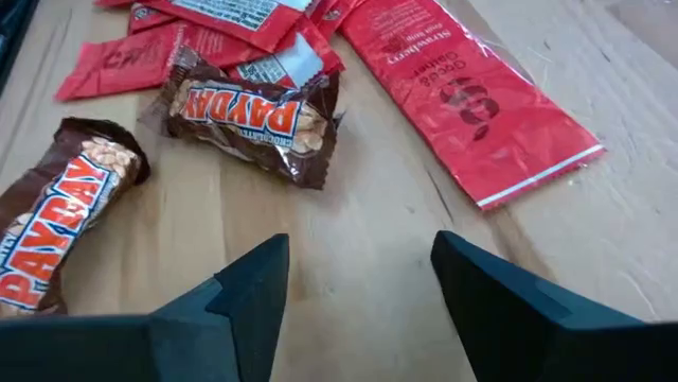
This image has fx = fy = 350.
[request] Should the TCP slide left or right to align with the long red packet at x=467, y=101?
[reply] Right.
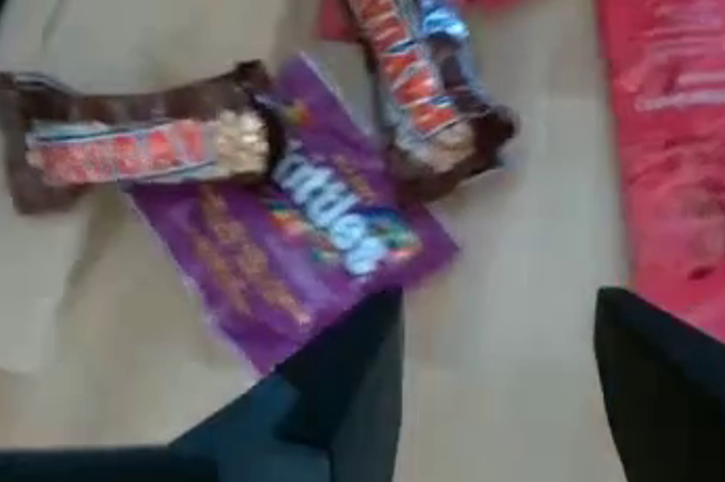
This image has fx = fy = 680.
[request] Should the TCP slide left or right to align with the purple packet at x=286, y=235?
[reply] Left.
